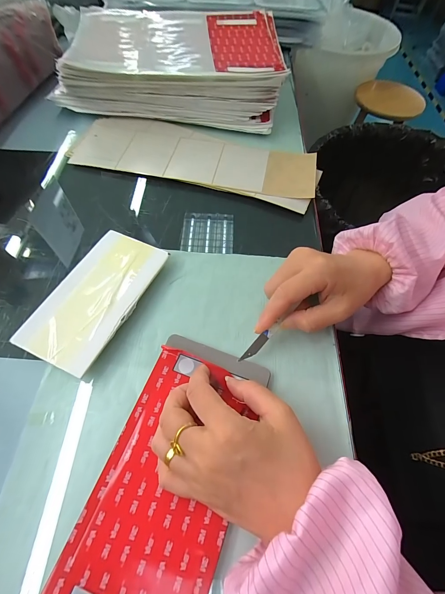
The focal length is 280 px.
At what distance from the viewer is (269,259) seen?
326 mm

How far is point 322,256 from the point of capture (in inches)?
9.61

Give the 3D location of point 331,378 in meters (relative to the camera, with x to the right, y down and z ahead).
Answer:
(0.101, 0.075, 0.260)

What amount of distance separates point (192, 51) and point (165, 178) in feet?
0.682

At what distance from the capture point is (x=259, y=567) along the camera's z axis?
5.78 inches

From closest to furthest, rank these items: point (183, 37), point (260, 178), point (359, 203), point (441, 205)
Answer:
point (441, 205) → point (260, 178) → point (183, 37) → point (359, 203)

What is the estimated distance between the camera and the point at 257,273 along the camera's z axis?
317 millimetres

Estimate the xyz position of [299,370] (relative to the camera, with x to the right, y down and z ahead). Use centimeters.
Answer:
(7.2, 6.9, 26.3)

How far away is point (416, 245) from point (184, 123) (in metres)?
0.369

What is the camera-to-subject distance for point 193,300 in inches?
11.69

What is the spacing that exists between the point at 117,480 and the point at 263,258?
25.1cm

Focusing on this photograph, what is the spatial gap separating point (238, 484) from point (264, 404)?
0.054m

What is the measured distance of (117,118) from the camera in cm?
43.4

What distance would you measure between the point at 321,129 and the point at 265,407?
164.4 centimetres

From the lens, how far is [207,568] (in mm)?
189

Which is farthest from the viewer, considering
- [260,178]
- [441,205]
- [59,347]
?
[260,178]

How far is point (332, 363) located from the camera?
266 millimetres

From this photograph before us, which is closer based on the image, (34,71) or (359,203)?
(34,71)

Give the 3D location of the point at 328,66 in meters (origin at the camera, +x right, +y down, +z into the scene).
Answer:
(0.418, -0.909, 1.087)

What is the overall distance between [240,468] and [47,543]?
14.7 centimetres

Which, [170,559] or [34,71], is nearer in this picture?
[170,559]

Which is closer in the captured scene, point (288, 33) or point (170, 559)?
point (170, 559)

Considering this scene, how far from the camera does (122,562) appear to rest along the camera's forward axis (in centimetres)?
18.8
